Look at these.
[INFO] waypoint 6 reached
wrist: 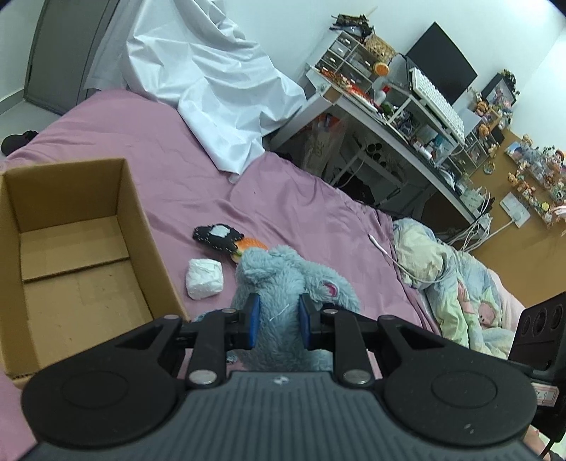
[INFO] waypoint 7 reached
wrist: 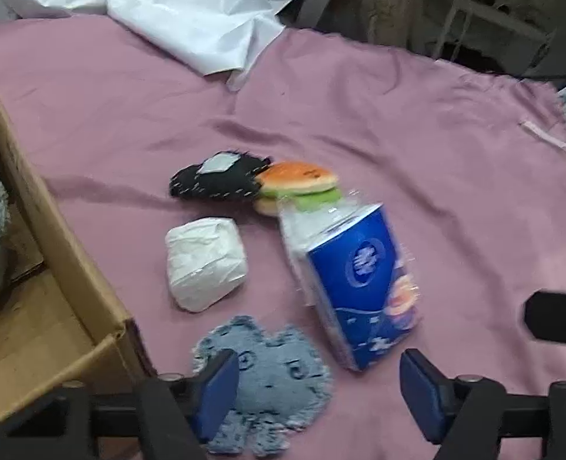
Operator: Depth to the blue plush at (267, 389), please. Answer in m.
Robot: 0.185 m
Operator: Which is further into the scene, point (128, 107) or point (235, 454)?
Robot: point (128, 107)
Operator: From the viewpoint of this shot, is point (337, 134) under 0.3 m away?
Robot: nope
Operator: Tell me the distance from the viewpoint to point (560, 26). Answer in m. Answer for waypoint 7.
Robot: 0.989 m
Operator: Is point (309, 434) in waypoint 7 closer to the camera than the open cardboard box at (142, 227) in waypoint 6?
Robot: yep
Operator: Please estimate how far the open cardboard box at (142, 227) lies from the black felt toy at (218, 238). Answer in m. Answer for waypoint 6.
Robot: 0.120 m
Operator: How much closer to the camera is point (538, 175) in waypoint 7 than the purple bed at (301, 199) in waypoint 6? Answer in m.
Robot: 0.131 m
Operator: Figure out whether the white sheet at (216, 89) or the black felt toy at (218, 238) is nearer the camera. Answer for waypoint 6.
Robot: the black felt toy
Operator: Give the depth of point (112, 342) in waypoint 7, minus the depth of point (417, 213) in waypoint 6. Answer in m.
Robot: -1.212 m
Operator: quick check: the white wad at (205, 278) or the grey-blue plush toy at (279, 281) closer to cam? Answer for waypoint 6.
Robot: the grey-blue plush toy
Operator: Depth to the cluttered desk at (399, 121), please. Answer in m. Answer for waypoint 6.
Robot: 0.852 m
